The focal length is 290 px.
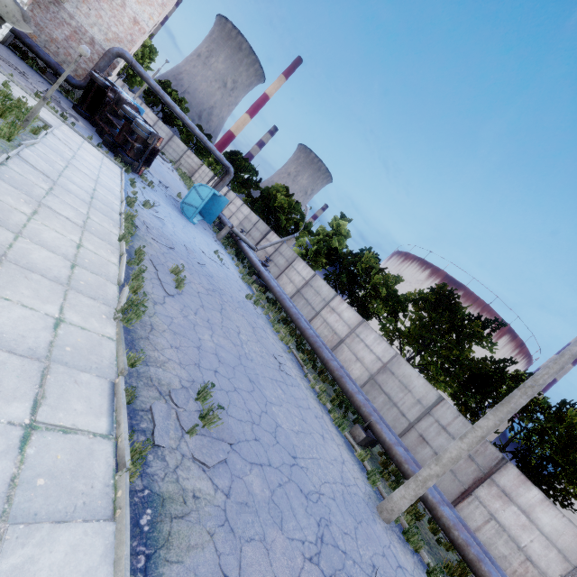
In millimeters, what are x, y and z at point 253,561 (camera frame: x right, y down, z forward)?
(-491, 3859, 4082)

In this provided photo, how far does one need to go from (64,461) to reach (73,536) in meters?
0.78

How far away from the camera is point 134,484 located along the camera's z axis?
11.9 ft

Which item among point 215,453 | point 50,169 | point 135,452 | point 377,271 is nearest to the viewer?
point 135,452

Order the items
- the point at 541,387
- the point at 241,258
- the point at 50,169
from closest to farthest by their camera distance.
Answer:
the point at 541,387 → the point at 50,169 → the point at 241,258

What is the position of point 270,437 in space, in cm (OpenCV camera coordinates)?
(-42, 357, 690)

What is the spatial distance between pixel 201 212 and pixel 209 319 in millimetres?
18504

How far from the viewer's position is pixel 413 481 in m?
8.07

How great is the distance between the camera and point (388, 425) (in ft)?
39.2

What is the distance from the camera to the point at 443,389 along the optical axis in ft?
50.1

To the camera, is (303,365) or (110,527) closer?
(110,527)

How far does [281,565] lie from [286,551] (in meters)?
0.28

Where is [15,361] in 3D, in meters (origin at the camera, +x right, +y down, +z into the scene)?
(-3.46, 0.93, 3.66)

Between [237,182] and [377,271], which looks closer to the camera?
[377,271]

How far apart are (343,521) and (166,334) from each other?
588 centimetres

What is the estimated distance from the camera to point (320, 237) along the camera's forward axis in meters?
30.9

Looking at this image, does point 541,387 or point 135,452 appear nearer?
point 135,452

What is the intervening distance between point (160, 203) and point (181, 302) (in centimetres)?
1112

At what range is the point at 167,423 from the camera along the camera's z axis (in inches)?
188

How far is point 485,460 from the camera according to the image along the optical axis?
11086 millimetres

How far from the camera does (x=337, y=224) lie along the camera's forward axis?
30.9 meters

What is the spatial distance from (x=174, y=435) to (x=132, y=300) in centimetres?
312

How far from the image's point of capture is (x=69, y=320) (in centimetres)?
488
